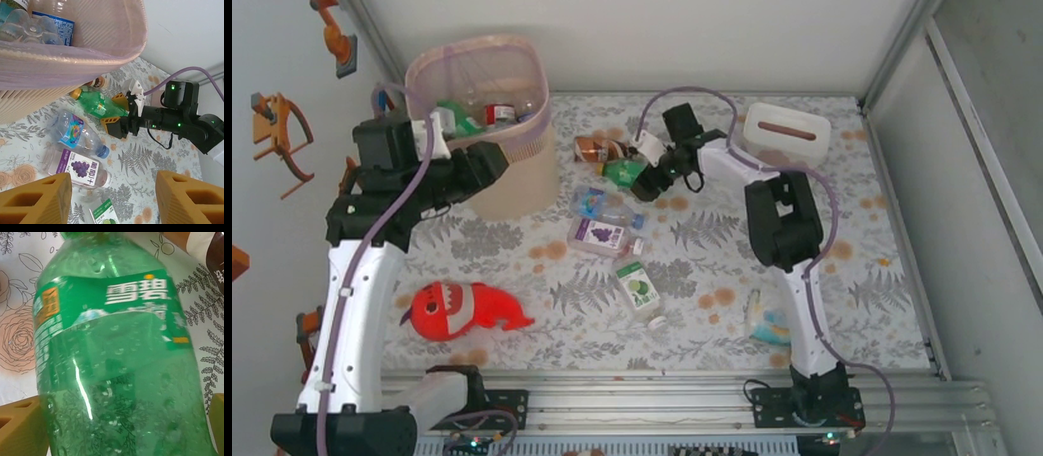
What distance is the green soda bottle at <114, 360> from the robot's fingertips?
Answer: Approximately 4.0 cm.
